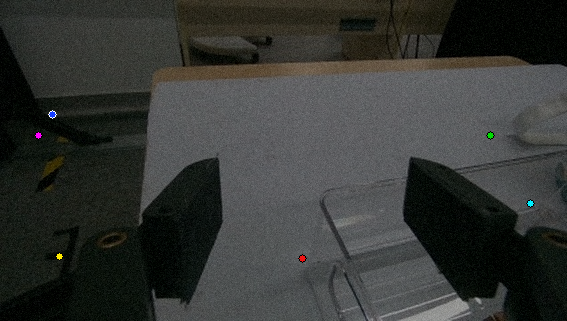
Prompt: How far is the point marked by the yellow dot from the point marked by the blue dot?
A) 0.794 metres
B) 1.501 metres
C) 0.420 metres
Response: A

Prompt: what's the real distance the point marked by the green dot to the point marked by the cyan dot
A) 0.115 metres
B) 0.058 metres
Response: A

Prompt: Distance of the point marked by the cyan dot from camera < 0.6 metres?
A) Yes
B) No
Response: A

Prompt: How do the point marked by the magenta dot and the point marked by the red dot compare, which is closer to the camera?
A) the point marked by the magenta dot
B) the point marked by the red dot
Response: B

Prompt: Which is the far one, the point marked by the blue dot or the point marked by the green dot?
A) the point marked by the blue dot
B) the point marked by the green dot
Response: A

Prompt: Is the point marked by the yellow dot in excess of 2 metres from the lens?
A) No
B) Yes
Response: A

